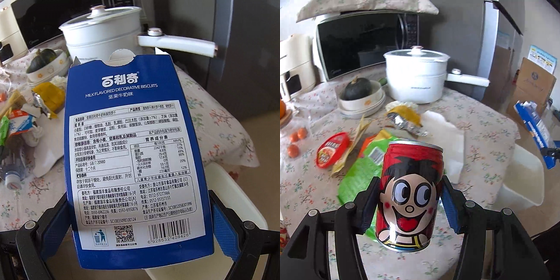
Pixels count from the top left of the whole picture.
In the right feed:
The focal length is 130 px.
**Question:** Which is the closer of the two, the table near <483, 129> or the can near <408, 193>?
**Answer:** The can.

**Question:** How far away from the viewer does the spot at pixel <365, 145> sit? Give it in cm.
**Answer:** Approximately 24.8 cm.

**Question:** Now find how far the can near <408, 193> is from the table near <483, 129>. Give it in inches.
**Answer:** Approximately 15.3 in.

